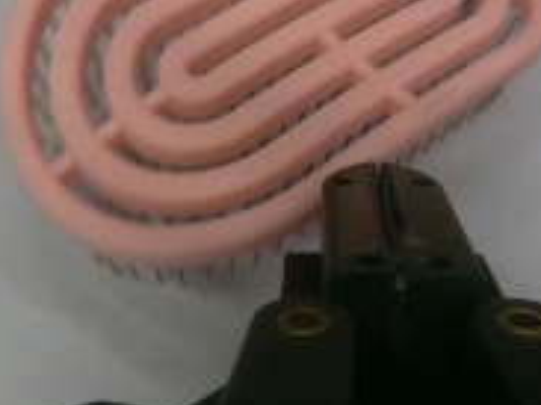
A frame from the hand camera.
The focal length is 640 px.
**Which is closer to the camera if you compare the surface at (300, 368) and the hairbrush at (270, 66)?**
the surface at (300, 368)

